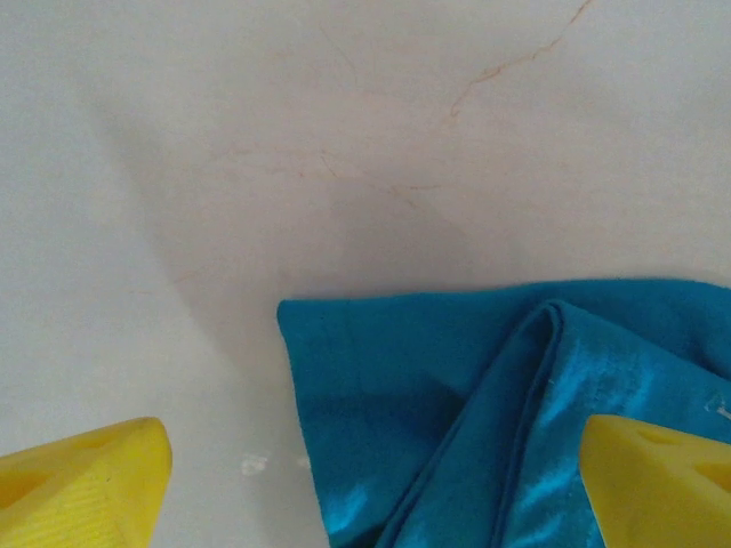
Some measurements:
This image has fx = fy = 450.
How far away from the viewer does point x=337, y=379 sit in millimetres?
121
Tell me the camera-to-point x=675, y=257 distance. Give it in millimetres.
120
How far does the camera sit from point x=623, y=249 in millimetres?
120
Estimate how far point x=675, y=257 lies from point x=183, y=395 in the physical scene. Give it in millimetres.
143
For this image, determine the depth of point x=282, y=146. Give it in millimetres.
119
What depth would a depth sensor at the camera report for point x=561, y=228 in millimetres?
120
